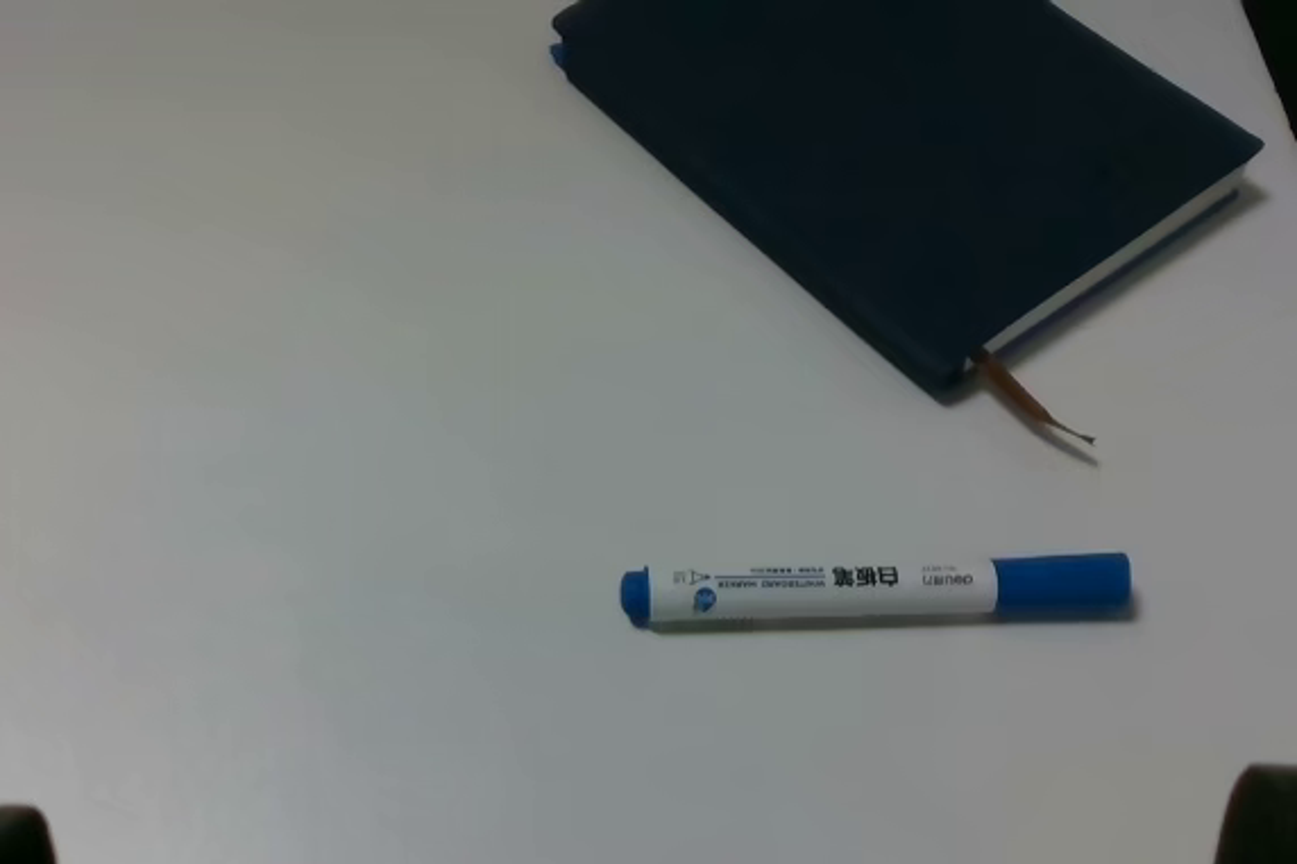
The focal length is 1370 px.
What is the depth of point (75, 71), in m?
0.524
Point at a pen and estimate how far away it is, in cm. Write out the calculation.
Position in the image: (878, 593)
Endpoints: (620, 601), (1132, 584)
Apparent size = sqrt((1132 - 620)**2 + (601 - 584)**2) = 512 px
Physical size ~ 14.3 cm
Depth = focal length * physical size / apparent size = 1370 * 14.3 / 512 = 38.3 cm
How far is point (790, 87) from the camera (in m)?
0.495
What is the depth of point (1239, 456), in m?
0.427
